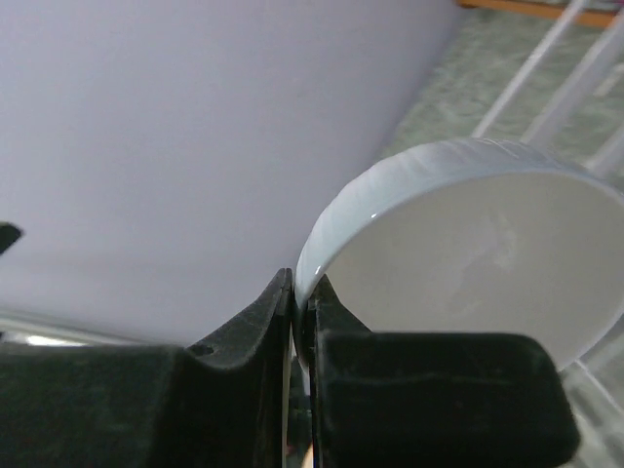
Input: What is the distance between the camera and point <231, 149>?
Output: 62.0 cm.
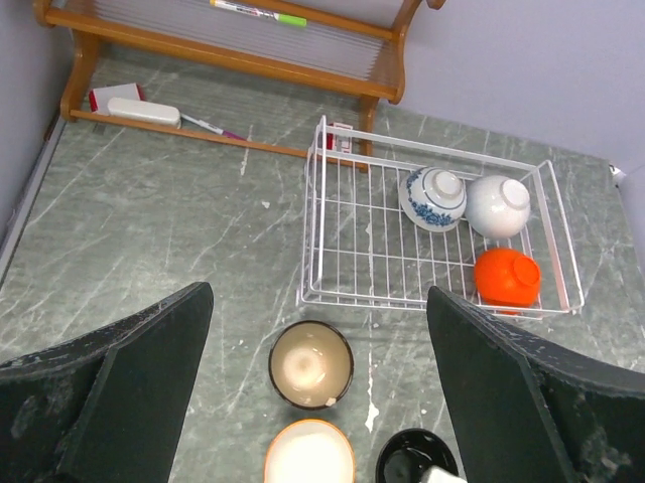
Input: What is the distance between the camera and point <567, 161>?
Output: 87.9 cm.
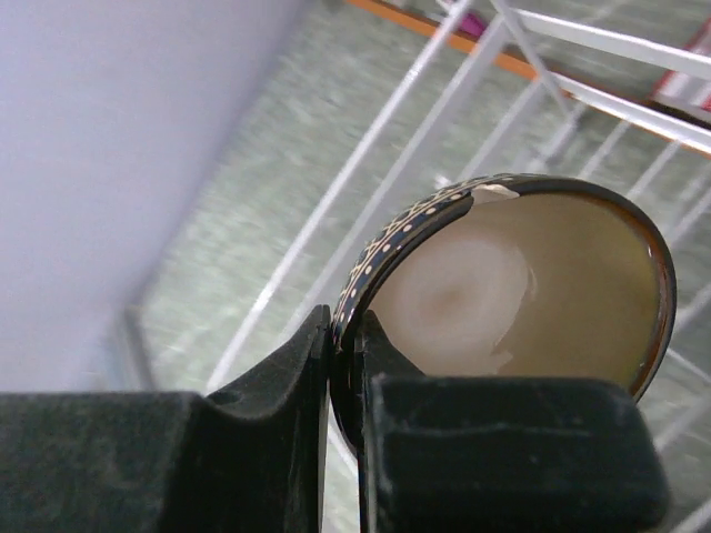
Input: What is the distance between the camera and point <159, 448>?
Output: 3.6 cm.
